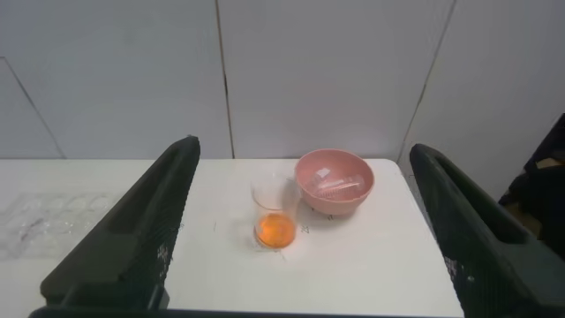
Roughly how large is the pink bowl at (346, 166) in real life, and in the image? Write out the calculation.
Physical size: about 14.4 cm
Edges: (297, 181), (373, 181)
Size in the image = 373 - 297 = 76 px
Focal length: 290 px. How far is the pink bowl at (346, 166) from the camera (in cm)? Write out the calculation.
Depth = focal length * physical size / size in the image = 290 * 14.4 / 76 = 54.9 cm
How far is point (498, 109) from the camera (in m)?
0.628
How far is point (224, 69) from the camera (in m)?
0.539
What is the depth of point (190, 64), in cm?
53.0
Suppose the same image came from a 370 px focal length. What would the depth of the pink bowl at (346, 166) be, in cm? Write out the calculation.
Depth = focal length * physical size / size in the image = 370 * 14.4 / 76 = 70.1 cm
